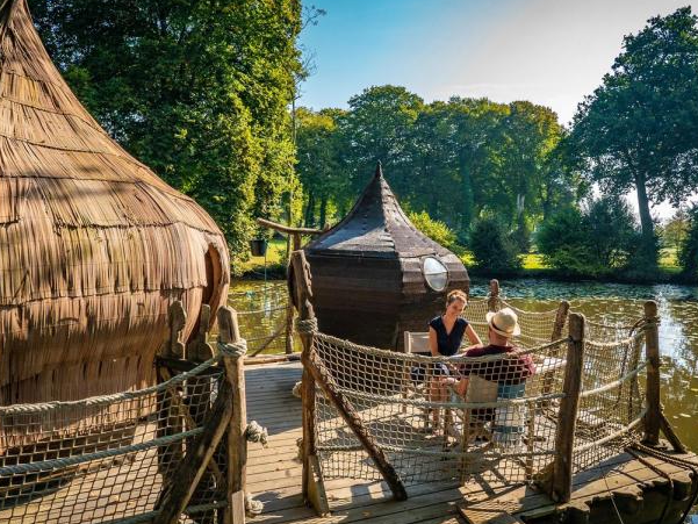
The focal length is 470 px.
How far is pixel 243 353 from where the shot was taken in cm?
292

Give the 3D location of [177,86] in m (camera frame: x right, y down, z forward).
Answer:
(-5.27, -5.38, 14.74)

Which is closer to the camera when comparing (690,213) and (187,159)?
(187,159)

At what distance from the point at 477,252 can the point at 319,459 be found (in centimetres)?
2617

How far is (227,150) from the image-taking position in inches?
588

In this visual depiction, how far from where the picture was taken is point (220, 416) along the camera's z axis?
9.56 feet

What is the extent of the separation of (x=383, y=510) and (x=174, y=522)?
1.76 m

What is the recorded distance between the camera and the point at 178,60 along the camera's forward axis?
45.9 feet

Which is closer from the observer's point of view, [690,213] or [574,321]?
[574,321]

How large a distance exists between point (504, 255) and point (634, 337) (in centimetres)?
2447

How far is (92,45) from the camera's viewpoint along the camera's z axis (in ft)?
48.5

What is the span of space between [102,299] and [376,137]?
37.8m

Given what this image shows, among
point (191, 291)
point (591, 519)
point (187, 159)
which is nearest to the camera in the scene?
point (591, 519)

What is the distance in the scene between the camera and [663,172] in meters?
30.7

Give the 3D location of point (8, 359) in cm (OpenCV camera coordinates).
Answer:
(-272, 78, 384)

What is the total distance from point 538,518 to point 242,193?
13551 mm

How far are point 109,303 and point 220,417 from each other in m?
2.05

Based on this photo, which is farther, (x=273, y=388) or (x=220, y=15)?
(x=220, y=15)

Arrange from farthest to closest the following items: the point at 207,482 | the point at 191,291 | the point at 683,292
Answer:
the point at 683,292 → the point at 191,291 → the point at 207,482

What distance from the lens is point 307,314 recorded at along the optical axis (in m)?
4.01

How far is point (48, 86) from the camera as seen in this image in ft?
18.2

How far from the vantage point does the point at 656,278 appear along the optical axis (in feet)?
87.0

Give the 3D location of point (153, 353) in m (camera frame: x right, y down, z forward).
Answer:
(-2.06, 0.97, 5.05)
